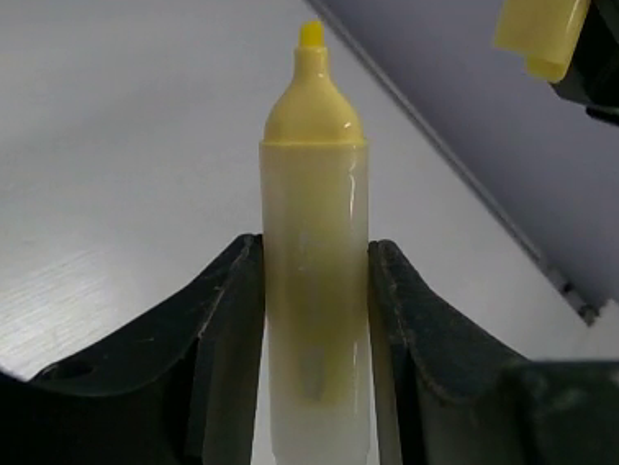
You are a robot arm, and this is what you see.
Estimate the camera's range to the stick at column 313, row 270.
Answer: 14.4 cm
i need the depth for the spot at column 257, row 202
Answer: 54.6 cm
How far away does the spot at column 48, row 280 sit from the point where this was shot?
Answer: 42.7 cm
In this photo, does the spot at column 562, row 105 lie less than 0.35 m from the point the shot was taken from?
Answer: no
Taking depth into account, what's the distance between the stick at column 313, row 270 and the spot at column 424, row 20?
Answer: 65.0 cm
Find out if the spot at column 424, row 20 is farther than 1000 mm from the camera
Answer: no
